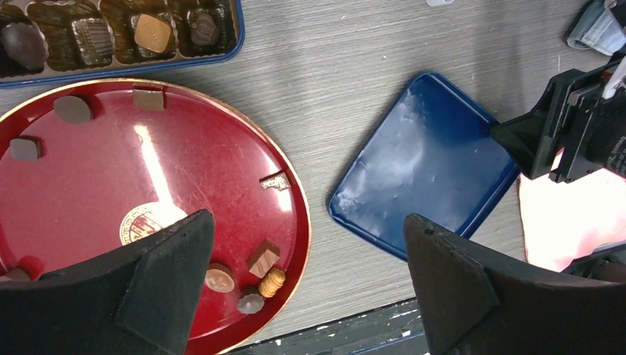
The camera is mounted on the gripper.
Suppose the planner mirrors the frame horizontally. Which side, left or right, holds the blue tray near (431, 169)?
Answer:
Left.
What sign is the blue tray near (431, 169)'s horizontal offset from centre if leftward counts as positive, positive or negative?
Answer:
Negative.
